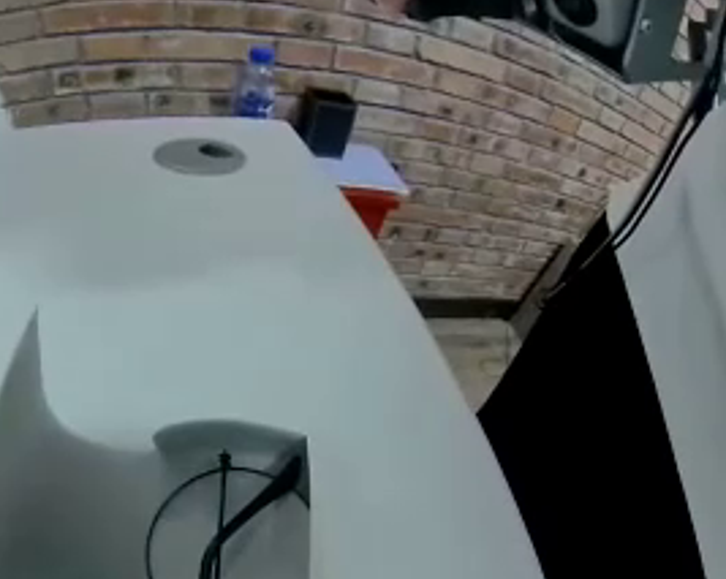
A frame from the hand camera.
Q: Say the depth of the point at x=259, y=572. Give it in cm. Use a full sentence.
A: In camera coordinates, the point at x=259, y=572 has a depth of 11.3 centimetres.
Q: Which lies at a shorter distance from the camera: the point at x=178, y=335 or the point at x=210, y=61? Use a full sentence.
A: Of the point at x=178, y=335 and the point at x=210, y=61, the lower depth value goes to the point at x=178, y=335.
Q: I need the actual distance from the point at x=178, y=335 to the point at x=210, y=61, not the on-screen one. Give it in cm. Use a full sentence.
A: distance from the point at x=178, y=335 to the point at x=210, y=61 is roughly 91.9 centimetres
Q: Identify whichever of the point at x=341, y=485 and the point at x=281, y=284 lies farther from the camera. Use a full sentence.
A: Given the point at x=341, y=485 and the point at x=281, y=284, the farther one from the lens is the point at x=281, y=284.
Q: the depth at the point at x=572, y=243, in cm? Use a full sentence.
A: Judging by eye, the point at x=572, y=243 is 187.4 centimetres from the camera.
